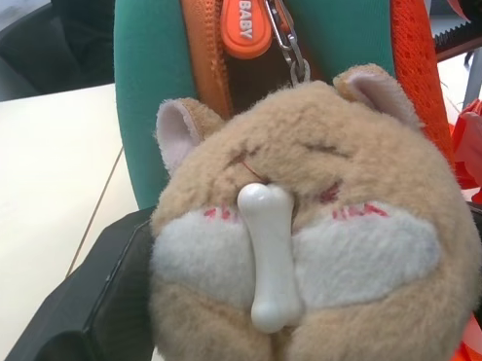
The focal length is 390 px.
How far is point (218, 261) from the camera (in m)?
0.069
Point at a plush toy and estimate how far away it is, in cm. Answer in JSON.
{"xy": [312, 244], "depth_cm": 6.7}
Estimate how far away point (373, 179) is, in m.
0.069
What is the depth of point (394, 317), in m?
0.062
